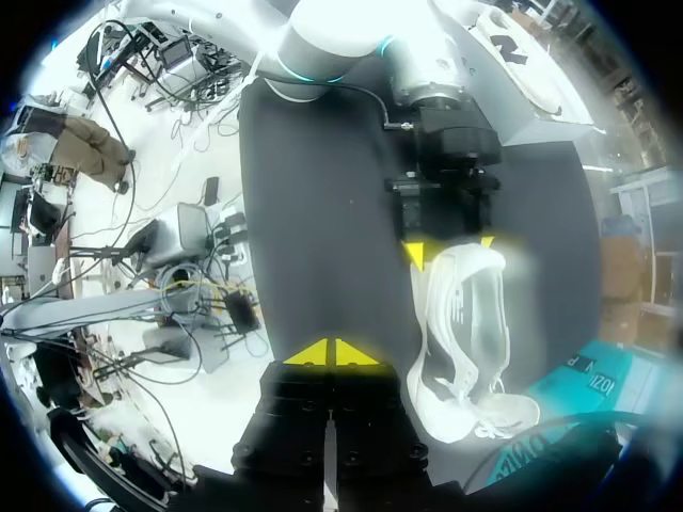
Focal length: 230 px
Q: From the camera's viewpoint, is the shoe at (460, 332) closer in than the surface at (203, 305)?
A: yes
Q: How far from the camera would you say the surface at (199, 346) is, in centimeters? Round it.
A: 76 centimeters
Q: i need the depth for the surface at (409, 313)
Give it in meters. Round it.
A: 0.27 meters
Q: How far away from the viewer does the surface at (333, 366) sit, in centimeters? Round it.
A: 9 centimeters
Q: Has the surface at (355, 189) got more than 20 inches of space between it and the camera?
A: no
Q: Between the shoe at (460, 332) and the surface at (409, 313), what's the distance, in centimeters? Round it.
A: 7 centimeters
